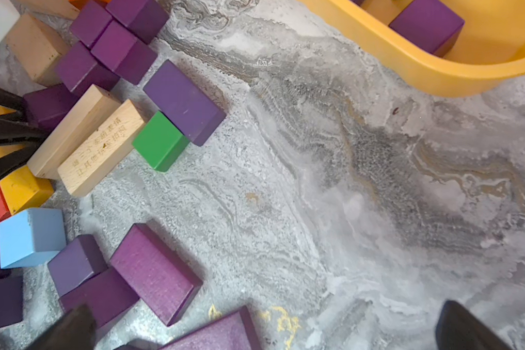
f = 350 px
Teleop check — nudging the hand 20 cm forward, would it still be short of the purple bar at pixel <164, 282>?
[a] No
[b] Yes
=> [a]
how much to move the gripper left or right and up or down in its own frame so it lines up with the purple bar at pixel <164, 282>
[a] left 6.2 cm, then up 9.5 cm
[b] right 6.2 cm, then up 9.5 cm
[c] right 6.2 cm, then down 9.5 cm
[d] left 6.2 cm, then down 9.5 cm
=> [d]
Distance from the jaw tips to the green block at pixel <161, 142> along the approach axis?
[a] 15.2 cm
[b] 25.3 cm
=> [a]
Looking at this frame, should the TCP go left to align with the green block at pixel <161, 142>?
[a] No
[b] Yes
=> [b]
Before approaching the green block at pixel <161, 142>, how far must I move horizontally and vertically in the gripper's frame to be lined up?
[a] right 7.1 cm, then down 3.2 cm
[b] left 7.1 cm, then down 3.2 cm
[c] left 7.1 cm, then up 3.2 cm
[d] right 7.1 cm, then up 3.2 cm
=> [b]
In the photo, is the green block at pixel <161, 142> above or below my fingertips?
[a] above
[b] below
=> [a]
